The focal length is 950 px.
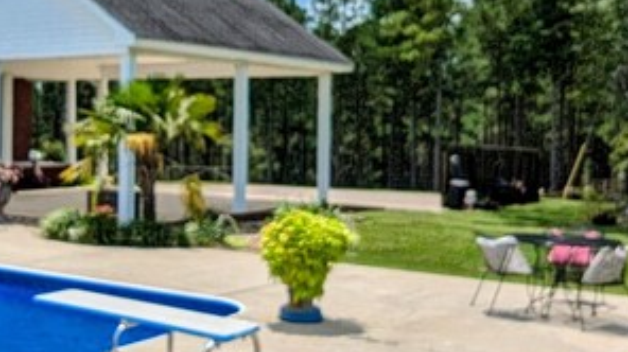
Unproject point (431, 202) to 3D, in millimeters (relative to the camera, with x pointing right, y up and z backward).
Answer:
(2990, -666, -25102)

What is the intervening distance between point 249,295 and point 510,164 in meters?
16.9

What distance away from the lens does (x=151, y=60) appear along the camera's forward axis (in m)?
20.9

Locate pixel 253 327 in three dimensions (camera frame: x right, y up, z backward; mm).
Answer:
(-484, -1195, -7564)

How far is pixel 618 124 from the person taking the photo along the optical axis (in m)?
22.0

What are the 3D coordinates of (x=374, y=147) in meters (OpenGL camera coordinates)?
(2.26, 1.11, -36.77)

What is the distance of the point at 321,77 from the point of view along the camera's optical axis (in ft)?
75.6

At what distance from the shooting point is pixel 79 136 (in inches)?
603

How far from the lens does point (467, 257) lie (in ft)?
50.0

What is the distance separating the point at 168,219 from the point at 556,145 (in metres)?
14.9

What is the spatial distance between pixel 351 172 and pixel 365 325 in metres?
26.1

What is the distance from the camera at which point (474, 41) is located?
3126cm

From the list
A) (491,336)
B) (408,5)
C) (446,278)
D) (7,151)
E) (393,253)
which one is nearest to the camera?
(491,336)

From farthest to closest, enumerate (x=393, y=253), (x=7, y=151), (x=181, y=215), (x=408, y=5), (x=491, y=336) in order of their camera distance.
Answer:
(x=408, y=5), (x=7, y=151), (x=181, y=215), (x=393, y=253), (x=491, y=336)

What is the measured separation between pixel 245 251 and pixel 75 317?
459 centimetres

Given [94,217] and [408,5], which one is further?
[408,5]

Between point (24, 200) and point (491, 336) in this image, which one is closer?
point (491, 336)

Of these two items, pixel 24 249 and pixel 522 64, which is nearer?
pixel 24 249

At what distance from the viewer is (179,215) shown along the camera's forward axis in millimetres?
19351

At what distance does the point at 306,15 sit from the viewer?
39.0 metres

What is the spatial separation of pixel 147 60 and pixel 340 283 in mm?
10606

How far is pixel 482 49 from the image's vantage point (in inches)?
1229

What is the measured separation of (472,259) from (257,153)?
77.6ft
